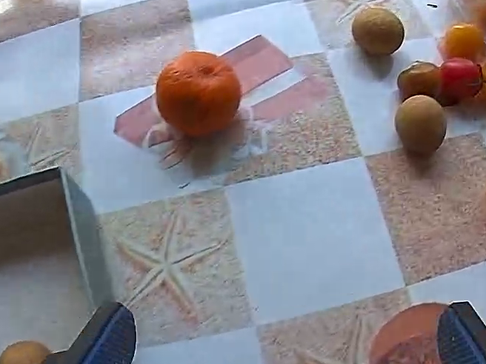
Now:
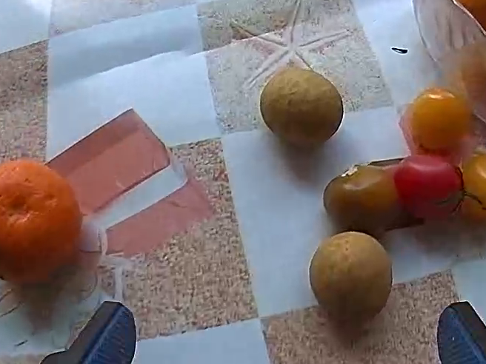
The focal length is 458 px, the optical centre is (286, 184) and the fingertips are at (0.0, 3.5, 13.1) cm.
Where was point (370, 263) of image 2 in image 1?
[434, 110]
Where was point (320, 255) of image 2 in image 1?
[402, 110]
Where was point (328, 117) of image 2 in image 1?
[397, 35]
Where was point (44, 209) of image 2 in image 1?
[225, 77]
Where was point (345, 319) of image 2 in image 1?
[420, 149]
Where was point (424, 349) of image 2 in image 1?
[470, 179]
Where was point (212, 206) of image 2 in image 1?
[325, 90]
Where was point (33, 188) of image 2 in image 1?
[216, 63]
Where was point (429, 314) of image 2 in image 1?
[470, 157]
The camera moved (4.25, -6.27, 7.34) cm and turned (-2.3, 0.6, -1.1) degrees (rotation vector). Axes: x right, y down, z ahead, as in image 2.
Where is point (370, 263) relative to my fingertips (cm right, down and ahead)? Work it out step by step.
Same point in image 1: (434, 110)
Lens distortion: small
Corrected for the turn = (434, 110) rotated by (2.3, -0.6, 1.1) degrees = (431, 94)
Shift in y = 94 - 263 = -169 px
Pixels from centre = 94 - 184 = -90 px
Depth = (focal length · move down - pixels from centre · move ahead) / shift = (458 · (-6.27) - (-90) · 7.34) / (-169) = (-2871.66 - (-660.6)) / (-169) = -2211.06 / (-169) = 13.1 cm
Right of the camera = (x - centre x) · depth / focal length = (370 - 286) · 13.1 / 458 = 2.4 cm
Down from the camera = (y - centre y) · depth / focal length = (263 - 184) · 13.1 / 458 = 2.3 cm
From the fingertips = (right, down, depth) - fingertips = (2.4, 2.3, 13.1) - (0.0, 3.5, 13.1) = (2.4, -1.2, 0.0) cm
Is that point where the fingertips would close? maybe
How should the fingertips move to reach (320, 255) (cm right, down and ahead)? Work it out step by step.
Same point in image 1: (402, 110)
Lens distortion: small
Corrected for the turn = (402, 110) rotated by (2.3, -0.6, 1.1) degrees = (399, 93)
Shift in y = 93 - 255 = -162 px
Pixels from centre = 93 - 184 = -91 px
Depth = (focal length · move down - pixels from centre · move ahead) / shift = (458 · (-6.27) - (-91) · 7.34) / (-162) = (-2871.66 - (-667.94)) / (-162) = -2203.72 / (-162) = 13.6 cm
Right of the camera = (x - centre x) · depth / focal length = (320 - 286) · 13.6 / 458 = 1.0 cm
Down from the camera = (y - centre y) · depth / focal length = (255 - 184) · 13.6 / 458 = 2.1 cm
From the fingertips = (right, down, depth) - fingertips = (1.0, 2.1, 13.6) - (0.0, 3.5, 13.1) = (1.0, -1.4, 0.5) cm
Is that point where the fingertips would close? maybe
